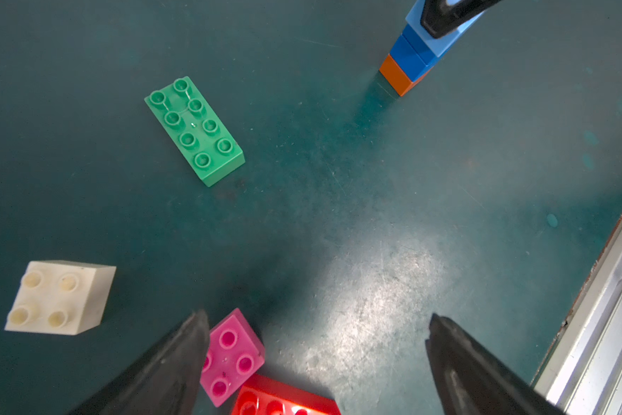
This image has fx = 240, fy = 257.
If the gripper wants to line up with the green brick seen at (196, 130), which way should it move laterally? Left.
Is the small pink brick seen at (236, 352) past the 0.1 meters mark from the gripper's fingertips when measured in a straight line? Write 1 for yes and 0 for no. 0
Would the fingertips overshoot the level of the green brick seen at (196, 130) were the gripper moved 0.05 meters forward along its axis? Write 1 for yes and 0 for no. 0
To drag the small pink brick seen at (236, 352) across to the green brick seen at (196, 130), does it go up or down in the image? Up.
